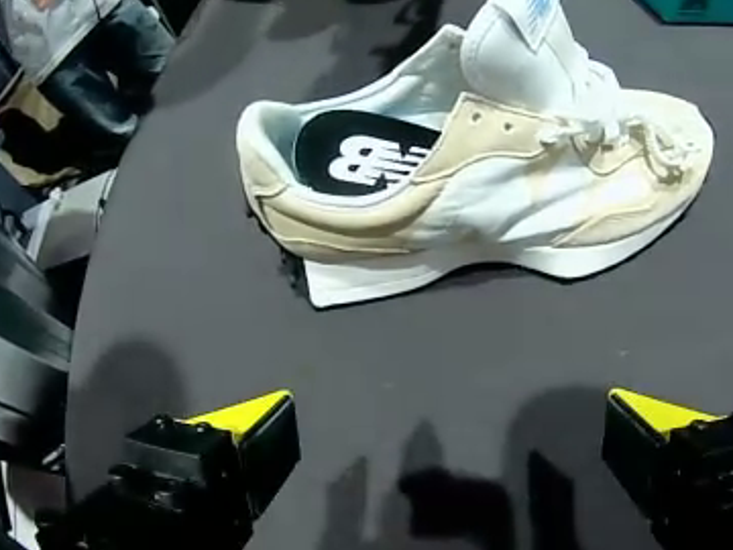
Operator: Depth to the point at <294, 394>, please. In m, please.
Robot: 0.252
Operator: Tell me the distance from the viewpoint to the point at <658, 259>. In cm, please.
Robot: 22.5
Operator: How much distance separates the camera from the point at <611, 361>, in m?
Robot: 0.208
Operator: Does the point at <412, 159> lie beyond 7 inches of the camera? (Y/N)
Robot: Y
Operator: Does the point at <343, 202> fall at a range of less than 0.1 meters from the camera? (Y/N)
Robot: N
